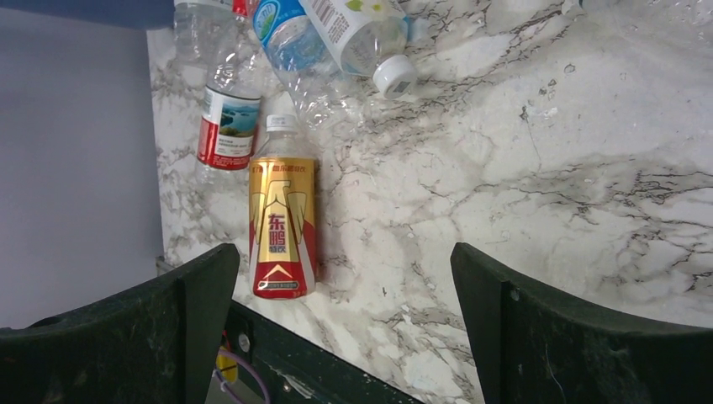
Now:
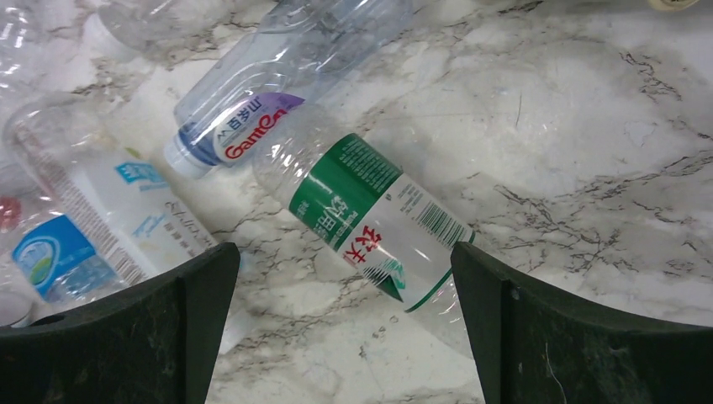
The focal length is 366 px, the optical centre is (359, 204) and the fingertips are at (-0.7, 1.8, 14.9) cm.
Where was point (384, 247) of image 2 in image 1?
out of view
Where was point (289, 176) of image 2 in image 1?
out of view
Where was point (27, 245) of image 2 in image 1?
[261, 7]
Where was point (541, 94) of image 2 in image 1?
out of view
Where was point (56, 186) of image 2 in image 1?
out of view
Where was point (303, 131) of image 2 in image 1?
out of view
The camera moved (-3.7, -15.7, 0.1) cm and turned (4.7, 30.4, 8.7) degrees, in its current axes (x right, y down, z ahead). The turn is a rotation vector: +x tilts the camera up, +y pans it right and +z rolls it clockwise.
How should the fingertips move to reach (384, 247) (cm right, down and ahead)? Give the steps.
Same point in image 1: out of view, so can't triangulate
Depth by eye ≈ 19.1 cm
Right of the camera = (x − centre x) × depth / focal length = (384 − 359) × 19.1 / 366 = 1.3 cm
Down from the camera = (y − centre y) × depth / focal length = (247 − 204) × 19.1 / 366 = 2.2 cm
From the fingertips = (right, down, depth) − fingertips = (1.3, 2.2, 19.1) − (-0.7, 1.8, 14.9) = (2.0, 0.4, 4.2) cm
Is that point where the fingertips would close? no
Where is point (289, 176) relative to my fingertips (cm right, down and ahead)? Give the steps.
Same point in image 1: out of view, so can't triangulate
Depth by eye ≈ 20.2 cm
Right of the camera = (x − centre x) × depth / focal length = (289 − 359) × 20.2 / 366 = -3.9 cm
Down from the camera = (y − centre y) × depth / focal length = (176 − 204) × 20.2 / 366 = -1.5 cm
From the fingertips = (right, down, depth) − fingertips = (-3.9, -1.5, 20.2) − (-0.7, 1.8, 14.9) = (-3.2, -3.3, 5.3) cm
Is that point where the fingertips would close? no
